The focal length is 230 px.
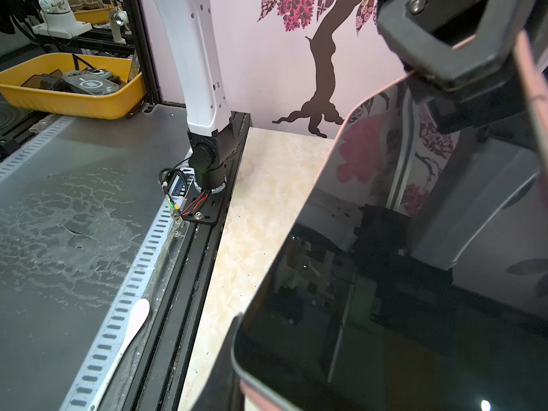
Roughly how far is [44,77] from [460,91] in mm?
960

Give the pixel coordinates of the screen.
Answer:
[403,284]

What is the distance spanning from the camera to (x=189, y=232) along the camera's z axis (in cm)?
42.5

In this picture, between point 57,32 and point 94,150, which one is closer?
point 94,150

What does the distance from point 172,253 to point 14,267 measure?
235 millimetres

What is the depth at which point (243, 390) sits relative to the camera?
0.070 meters

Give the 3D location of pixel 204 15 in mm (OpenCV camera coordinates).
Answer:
(-88, -225, 277)

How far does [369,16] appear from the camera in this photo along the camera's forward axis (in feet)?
1.765

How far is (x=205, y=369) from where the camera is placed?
30.8cm

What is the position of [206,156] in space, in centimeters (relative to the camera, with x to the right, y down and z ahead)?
(-11.6, -7.9, 37.9)

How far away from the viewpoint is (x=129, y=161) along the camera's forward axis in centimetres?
51.4

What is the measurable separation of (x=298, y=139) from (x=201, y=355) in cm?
53.8

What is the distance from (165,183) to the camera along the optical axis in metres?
0.465

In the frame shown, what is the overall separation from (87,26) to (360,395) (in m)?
1.430

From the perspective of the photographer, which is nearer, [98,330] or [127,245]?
[98,330]

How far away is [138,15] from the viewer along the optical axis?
0.539 metres

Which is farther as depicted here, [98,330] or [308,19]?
[308,19]

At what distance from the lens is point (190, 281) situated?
0.373 m
